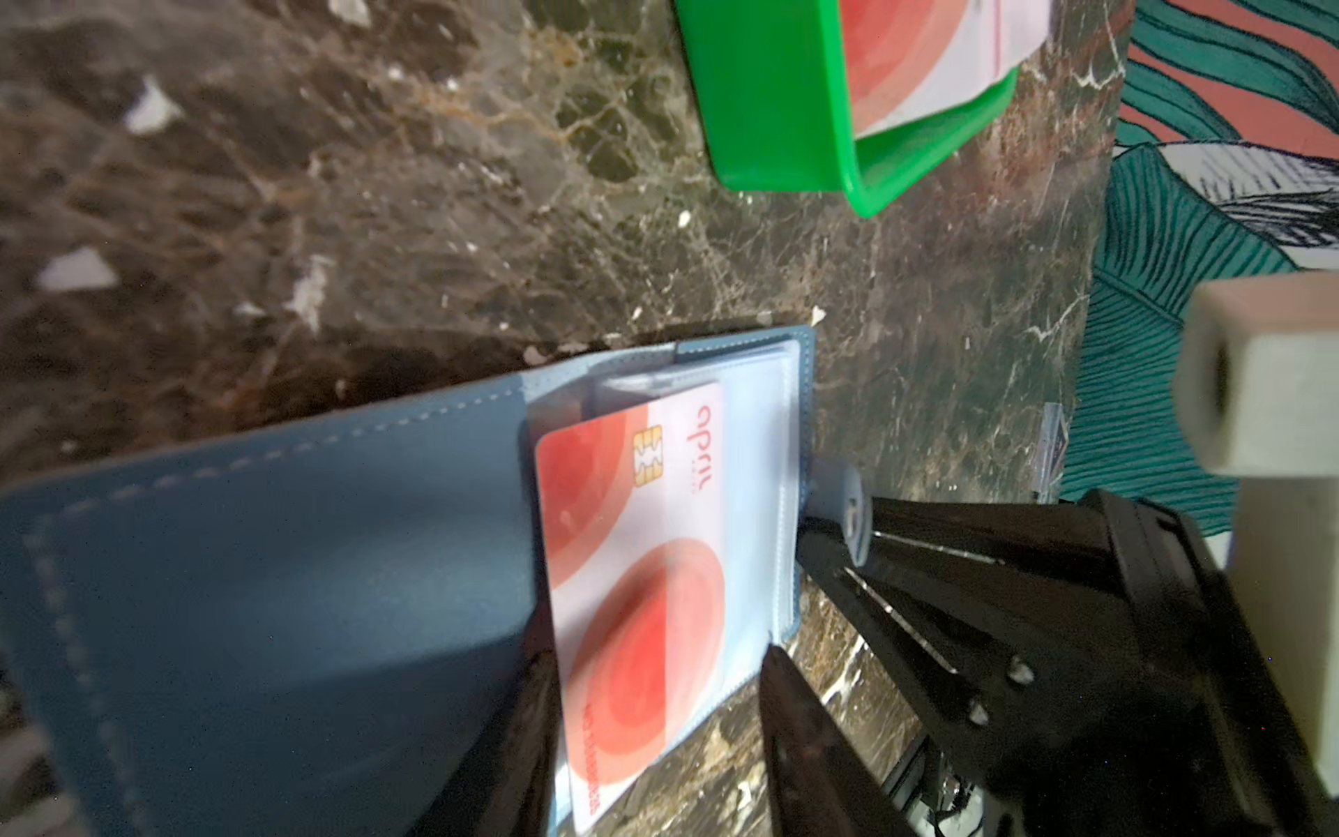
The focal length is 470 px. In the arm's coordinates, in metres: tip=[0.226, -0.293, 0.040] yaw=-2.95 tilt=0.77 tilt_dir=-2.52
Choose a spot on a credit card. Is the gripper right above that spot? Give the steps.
Credit card: at (637, 565)
Where the gripper would land: (641, 659)
Offset right in the picture ≈ -0.001 m
Offset up in the picture ≈ 0.020 m
Picture right, in the arm's axes = (cos(yaw), sin(yaw)) = (cos(-2.95), sin(-2.95)) = (-0.982, -0.190)
Picture up, in the arm's axes = (-sin(yaw), cos(yaw)) = (0.190, -0.982)
Move = offset right × picture right + offset up × picture up = -0.001 × (-0.982, -0.190) + 0.020 × (0.190, -0.982) = (0.005, -0.019) m
Goal = tip + move = (0.226, -0.293) + (0.005, -0.019) = (0.231, -0.312) m
Length of the move = √(0.005² + (-0.019)²) = 0.01965 m
Lined up (within 0.02 m)? 0.01965 < 0.02, so yes
